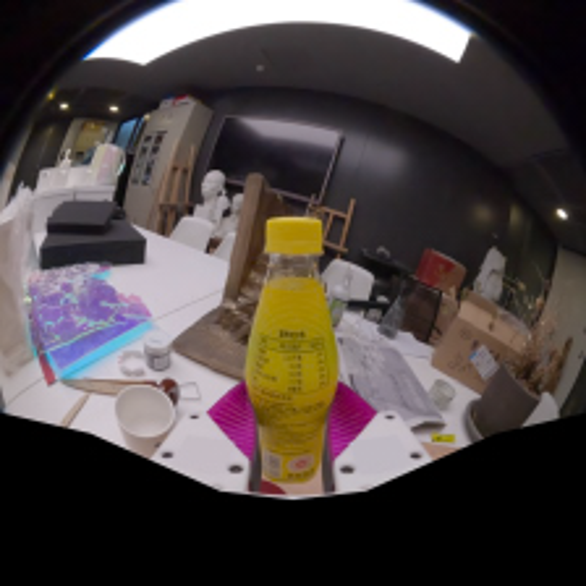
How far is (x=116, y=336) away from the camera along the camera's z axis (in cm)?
35.3

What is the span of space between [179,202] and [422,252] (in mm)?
2883

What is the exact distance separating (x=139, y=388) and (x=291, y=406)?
0.243 m

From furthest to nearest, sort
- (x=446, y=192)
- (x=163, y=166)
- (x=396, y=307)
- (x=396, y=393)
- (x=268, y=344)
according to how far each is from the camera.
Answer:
(x=163, y=166) → (x=446, y=192) → (x=396, y=307) → (x=396, y=393) → (x=268, y=344)

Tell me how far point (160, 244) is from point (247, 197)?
2.900 feet

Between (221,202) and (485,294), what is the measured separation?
2.874 meters

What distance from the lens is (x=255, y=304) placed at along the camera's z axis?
52.2 cm

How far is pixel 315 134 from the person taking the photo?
202.7 centimetres

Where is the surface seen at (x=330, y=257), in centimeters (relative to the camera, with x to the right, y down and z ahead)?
(39.6, -36.6, 237.9)

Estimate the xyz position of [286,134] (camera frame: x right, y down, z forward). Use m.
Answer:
(-0.076, -1.743, 2.093)

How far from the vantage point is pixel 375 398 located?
1.565ft

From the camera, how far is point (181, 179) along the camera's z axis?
238.1 centimetres

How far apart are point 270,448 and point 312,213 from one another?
558 mm

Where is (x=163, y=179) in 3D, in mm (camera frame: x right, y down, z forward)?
(-1537, -1339, 2137)

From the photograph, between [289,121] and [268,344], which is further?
[289,121]

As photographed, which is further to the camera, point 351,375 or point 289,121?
point 289,121

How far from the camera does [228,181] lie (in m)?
2.351

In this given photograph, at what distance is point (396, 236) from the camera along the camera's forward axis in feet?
7.121

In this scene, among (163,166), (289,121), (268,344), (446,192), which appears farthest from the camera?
(163,166)

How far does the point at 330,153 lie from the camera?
2.049m

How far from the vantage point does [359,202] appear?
2.187m

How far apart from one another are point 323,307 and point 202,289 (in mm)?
731

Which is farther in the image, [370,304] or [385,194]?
[385,194]
